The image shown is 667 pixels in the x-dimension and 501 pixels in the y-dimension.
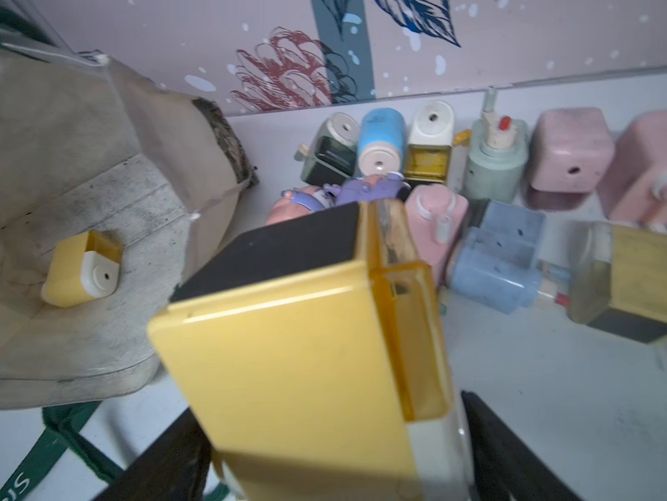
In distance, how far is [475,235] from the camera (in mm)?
250

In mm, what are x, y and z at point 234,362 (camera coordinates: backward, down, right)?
(-62, 23, -22)

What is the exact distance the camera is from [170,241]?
0.42 m

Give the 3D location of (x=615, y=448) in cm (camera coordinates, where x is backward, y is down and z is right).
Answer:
(-20.1, 13.4, 20.5)

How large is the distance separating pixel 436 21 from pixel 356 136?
0.23 m

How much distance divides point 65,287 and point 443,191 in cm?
45.8

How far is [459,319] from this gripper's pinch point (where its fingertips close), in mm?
214

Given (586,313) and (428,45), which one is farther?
(428,45)

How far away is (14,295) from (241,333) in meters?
0.49

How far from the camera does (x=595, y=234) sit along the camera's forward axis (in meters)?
0.24

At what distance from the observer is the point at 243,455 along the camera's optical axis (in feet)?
0.24

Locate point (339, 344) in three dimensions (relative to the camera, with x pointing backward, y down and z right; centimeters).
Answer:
(-5.8, 1.8, 0.1)

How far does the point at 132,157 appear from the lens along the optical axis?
410mm

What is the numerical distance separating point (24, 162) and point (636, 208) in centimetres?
65.2

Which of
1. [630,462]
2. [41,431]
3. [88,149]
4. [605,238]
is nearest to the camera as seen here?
[630,462]

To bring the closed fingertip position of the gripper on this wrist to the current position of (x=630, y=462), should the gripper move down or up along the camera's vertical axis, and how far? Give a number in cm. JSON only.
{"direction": "down", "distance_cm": 9.0}

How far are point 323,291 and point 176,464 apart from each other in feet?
0.20

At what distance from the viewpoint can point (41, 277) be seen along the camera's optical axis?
0.41 metres

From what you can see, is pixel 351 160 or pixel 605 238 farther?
pixel 351 160

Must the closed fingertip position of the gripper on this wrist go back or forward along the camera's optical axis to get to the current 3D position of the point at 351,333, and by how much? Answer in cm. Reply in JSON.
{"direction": "back", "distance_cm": 3.9}

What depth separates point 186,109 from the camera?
0.31 meters

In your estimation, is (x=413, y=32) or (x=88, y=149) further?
(x=413, y=32)

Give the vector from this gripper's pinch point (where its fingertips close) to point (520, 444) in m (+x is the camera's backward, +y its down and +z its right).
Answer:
(0.025, -0.004, 0.045)

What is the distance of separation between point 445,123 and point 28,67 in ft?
1.30

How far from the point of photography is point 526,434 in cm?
21.8

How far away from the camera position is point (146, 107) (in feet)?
0.79

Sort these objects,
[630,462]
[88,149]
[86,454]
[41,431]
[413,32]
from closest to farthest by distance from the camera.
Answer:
[630,462]
[86,454]
[41,431]
[88,149]
[413,32]
